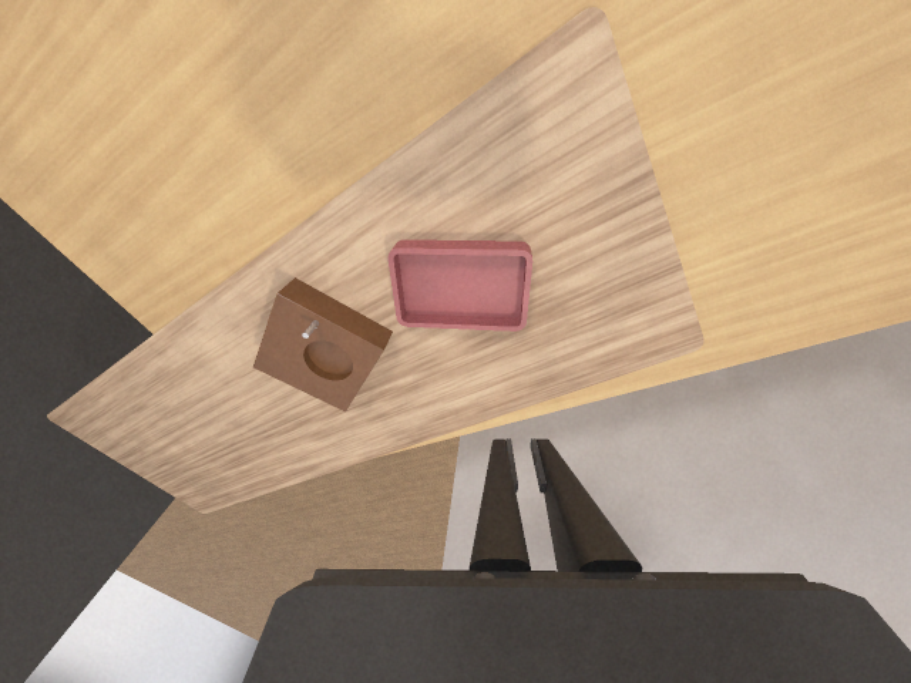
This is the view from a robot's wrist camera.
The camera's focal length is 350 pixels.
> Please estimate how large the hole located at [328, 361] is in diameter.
Approx. 4 centimeters
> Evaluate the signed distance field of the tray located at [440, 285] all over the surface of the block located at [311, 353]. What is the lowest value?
Approx. 2 centimeters
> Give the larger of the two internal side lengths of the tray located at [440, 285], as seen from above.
Approx. 9 centimeters
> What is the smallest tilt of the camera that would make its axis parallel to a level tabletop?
Approx. 54°
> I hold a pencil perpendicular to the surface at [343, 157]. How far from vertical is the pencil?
Approx. 0°
